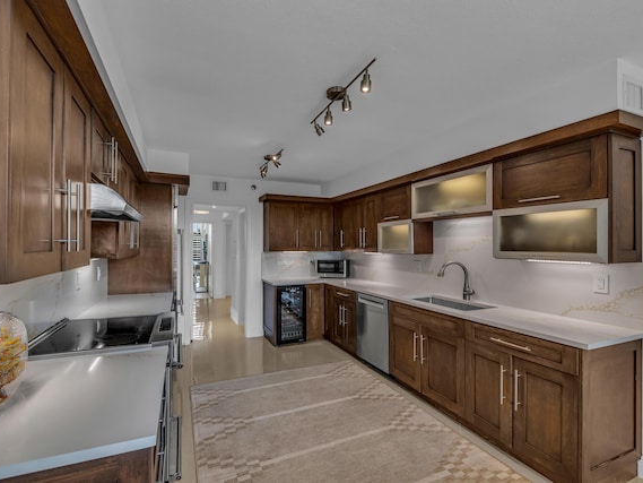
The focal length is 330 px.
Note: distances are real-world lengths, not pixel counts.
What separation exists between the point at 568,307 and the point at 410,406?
153 cm

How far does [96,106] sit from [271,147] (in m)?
2.08

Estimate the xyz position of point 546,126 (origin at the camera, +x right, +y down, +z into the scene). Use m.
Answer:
(1.57, -0.81, 2.40)

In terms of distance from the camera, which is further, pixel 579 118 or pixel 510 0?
pixel 579 118

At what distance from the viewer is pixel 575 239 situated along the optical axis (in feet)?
7.56

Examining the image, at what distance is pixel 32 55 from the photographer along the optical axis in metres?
0.96

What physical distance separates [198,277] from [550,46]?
9721mm

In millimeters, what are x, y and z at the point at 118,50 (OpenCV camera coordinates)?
(-1129, -1059, 1802)

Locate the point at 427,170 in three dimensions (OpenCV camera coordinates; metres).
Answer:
(1.05, -0.71, 3.37)

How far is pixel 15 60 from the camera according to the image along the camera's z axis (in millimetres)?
838

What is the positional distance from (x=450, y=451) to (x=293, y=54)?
2840 mm

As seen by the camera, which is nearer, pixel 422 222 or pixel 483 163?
pixel 483 163

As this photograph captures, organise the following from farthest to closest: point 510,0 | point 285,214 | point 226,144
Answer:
point 285,214
point 226,144
point 510,0

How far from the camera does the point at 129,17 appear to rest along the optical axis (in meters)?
1.56

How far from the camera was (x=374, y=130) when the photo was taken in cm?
321

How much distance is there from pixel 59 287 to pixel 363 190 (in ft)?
11.1

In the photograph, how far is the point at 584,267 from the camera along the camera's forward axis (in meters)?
2.48

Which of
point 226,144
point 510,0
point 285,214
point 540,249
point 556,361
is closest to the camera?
point 510,0

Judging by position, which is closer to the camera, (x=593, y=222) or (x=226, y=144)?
(x=593, y=222)

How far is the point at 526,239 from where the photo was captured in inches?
102

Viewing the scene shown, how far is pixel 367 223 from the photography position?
4.57 meters

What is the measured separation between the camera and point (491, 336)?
8.14 ft

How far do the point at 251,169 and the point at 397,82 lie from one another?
2.77 m
